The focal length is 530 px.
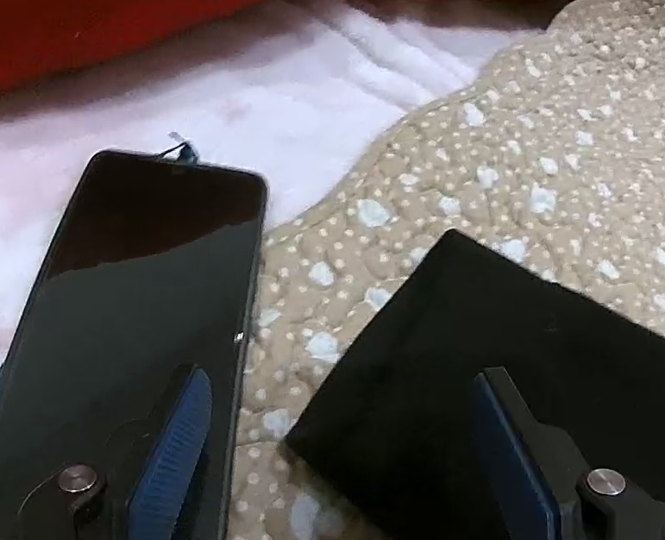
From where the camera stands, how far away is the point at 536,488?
76 millimetres

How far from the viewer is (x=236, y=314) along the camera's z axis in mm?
170

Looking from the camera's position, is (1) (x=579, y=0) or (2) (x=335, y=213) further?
(1) (x=579, y=0)

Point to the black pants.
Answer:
(552,378)

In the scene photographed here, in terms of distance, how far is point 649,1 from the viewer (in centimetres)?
41.1

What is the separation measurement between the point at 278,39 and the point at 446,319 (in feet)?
0.622

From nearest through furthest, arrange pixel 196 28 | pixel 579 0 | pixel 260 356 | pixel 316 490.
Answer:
pixel 316 490
pixel 260 356
pixel 196 28
pixel 579 0

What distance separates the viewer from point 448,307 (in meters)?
0.182

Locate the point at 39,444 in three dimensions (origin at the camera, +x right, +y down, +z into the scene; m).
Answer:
(-0.083, 0.050, 0.129)

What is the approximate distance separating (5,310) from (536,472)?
0.528 feet

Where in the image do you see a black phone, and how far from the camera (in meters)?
[137, 326], 0.158 meters

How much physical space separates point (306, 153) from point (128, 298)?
10.9cm

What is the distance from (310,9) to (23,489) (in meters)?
0.285

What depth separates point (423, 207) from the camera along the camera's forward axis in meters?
0.229

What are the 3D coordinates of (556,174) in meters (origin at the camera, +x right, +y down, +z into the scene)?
(0.122, -0.051, 0.268)

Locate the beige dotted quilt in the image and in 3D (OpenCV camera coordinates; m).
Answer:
(562,170), at (0.129, -0.055, 0.274)

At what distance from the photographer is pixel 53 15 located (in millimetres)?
166

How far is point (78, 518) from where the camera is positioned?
67 mm

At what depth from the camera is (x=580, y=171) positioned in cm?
28.3
